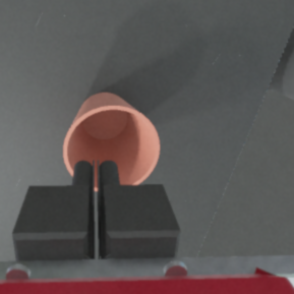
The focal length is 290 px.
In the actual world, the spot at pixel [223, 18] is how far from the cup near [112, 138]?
163 mm
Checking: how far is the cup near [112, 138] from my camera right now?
309 mm
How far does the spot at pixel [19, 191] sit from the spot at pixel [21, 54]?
158 mm
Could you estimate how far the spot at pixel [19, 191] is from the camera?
320 mm
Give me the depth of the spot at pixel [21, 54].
256 mm
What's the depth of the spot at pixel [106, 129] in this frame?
305 mm
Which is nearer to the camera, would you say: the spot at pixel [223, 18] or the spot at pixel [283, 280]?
the spot at pixel [283, 280]
